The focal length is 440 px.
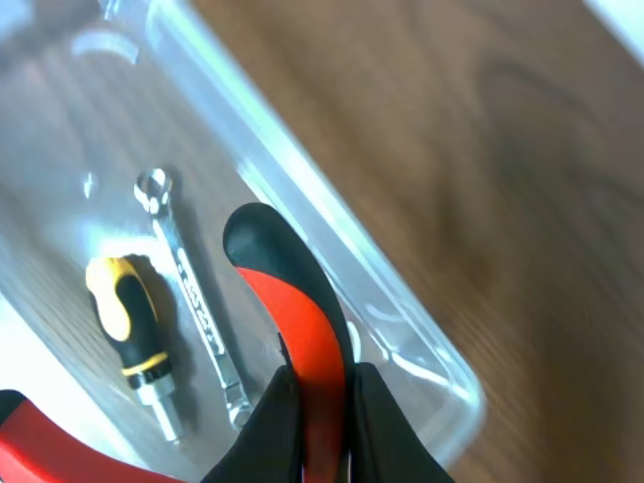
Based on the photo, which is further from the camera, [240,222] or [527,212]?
[527,212]

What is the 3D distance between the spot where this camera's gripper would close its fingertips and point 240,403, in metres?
0.190

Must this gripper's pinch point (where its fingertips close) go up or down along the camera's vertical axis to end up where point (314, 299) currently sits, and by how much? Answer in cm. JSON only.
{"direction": "up", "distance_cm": 2.4}

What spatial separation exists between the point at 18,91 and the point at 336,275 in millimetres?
223

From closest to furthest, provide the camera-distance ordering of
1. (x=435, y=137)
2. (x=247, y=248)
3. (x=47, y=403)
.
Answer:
(x=247, y=248) → (x=47, y=403) → (x=435, y=137)

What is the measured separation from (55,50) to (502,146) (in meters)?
0.298

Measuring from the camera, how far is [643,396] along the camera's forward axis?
312mm

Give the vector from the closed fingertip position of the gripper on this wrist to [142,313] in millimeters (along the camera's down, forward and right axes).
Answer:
(6, 147, -99)

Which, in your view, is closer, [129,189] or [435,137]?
[129,189]

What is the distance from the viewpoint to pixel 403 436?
0.217ft

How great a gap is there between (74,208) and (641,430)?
411mm

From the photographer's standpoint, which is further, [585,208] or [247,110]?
[585,208]

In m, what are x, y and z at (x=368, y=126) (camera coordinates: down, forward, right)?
(-0.077, 0.291, 0.031)

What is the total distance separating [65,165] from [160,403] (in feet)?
0.496

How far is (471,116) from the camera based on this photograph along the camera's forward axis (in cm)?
30.4

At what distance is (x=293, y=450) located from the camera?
65 mm

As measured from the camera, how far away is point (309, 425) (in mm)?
80

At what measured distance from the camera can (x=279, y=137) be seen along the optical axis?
0.281 metres

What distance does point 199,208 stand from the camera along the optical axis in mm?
270

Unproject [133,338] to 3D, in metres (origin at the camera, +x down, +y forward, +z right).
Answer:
(0.053, 0.235, -0.102)

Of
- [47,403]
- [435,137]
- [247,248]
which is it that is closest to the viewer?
[247,248]

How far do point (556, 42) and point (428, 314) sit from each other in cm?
22.2

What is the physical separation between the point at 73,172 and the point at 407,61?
0.747 feet

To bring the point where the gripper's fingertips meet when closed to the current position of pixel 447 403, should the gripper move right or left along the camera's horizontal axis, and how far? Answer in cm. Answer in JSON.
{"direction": "right", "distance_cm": 8.4}

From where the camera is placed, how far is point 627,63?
1.071 feet

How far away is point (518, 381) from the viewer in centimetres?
29.7

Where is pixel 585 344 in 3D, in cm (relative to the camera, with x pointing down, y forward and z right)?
(7.3, 30.7, 18.7)
